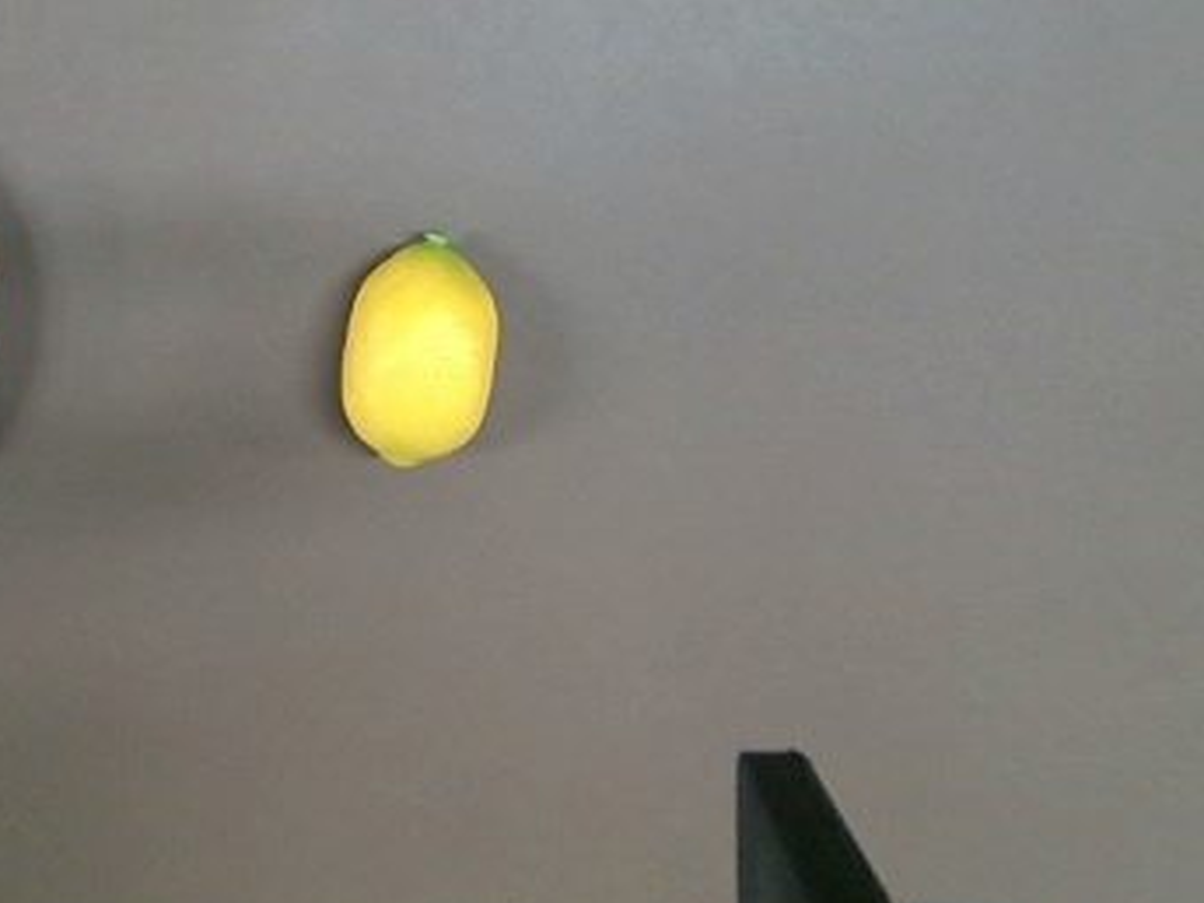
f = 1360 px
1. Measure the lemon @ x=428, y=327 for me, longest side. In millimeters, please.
Roughly 91 millimeters at its longest.
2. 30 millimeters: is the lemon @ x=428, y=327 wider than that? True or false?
True
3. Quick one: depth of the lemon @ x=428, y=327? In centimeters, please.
It's about 51.3 centimeters away.
